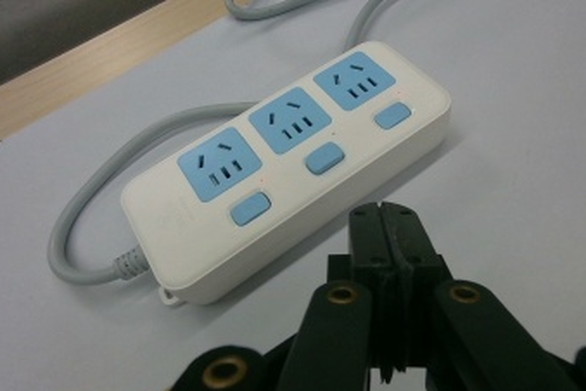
How far is the power strip at (235, 198) from me, looking through this camera? Approximately 17.6 centimetres.
Does the power strip at (235, 198) stretch wider than 20 centimetres? Return a boolean. False
Compute the real length of the power strip at (235, 198). Approximately 16.3 centimetres.
